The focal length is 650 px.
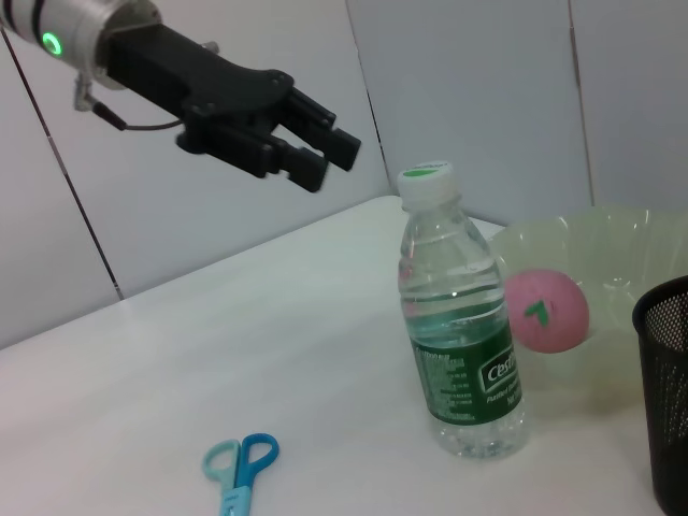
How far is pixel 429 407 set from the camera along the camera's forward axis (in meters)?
0.401

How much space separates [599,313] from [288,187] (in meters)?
0.493

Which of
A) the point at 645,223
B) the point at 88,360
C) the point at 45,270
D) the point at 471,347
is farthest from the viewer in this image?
the point at 45,270

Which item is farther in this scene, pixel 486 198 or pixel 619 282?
pixel 486 198

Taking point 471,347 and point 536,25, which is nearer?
point 471,347

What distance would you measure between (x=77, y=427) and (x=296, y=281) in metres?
0.272

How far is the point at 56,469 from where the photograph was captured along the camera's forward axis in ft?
1.669

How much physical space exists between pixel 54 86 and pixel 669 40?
62.2 cm

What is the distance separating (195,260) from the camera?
0.861 metres

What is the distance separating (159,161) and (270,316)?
0.276 metres

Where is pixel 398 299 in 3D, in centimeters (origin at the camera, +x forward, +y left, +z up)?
(62.8, -4.6, -3.9)

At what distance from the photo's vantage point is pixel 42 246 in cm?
77.1

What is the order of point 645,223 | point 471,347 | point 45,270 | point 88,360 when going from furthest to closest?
point 45,270 → point 88,360 → point 645,223 → point 471,347

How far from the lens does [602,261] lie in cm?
53.6

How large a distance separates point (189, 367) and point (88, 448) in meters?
0.115

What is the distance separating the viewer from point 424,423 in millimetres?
447

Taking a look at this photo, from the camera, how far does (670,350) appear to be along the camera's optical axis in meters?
0.279

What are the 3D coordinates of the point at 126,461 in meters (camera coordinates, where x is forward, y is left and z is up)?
(0.495, 0.169, -0.152)

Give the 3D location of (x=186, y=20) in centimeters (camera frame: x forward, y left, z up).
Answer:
(77.6, 19.5, 28.2)

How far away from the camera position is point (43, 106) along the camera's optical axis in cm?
73.7

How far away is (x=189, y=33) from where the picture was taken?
78.0 centimetres

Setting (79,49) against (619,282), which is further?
(619,282)

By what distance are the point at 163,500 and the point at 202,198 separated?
47.2cm
